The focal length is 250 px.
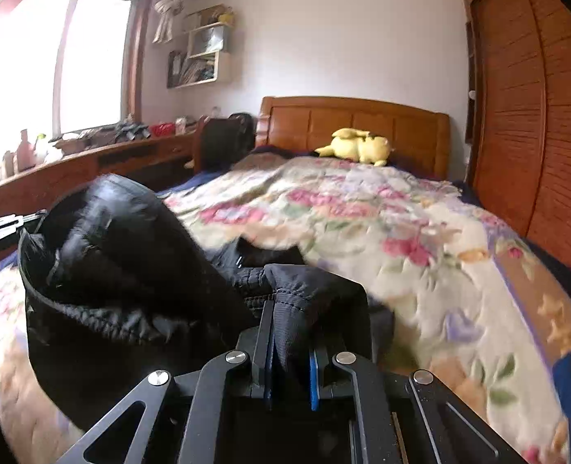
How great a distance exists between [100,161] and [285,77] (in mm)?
1444

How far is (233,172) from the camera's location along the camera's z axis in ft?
4.566

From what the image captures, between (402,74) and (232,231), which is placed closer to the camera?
(232,231)

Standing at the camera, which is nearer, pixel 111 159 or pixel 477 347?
pixel 477 347

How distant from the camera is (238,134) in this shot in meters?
1.524

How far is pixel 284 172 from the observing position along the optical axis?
1380 millimetres

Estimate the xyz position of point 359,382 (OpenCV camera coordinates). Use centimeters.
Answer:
(2.2, 4.3, 6.2)

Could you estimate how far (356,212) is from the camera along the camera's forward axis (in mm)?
827

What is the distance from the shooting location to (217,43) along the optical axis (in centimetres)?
162.6

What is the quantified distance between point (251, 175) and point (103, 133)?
1.088 m

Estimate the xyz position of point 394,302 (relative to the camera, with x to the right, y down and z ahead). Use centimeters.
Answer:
(19.1, 12.2, 40.4)

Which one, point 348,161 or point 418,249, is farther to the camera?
point 348,161

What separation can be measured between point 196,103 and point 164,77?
42.7 cm

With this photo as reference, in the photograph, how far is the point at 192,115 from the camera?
81.77 inches

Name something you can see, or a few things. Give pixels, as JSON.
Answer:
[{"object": "jacket", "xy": [128, 261]}]

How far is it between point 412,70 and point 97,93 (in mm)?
2261

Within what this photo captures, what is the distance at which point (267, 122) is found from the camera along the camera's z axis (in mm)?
1816

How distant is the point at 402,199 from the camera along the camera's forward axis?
101.3 centimetres
